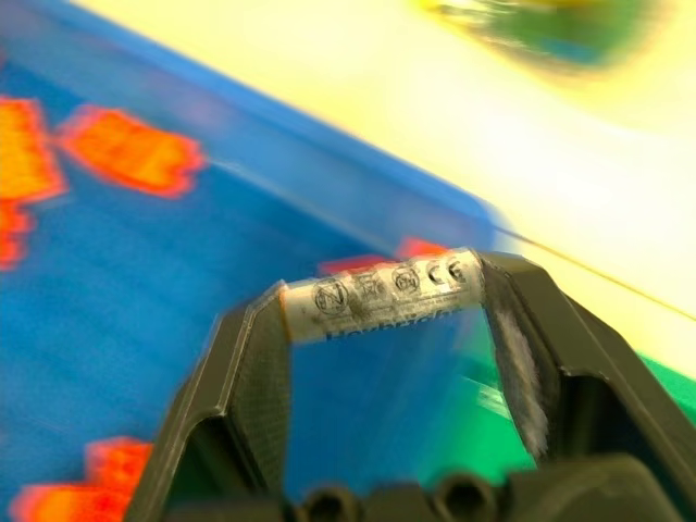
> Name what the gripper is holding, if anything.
a small battery
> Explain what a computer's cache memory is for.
It keeps frequently used data close to the processor so it can be accessed faster.
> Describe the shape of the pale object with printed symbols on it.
a thin cylinder
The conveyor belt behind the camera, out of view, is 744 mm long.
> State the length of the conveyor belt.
744 mm
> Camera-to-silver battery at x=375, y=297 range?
9.9 cm
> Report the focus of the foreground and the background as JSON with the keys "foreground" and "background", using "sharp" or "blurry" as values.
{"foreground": "sharp", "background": "blurry"}
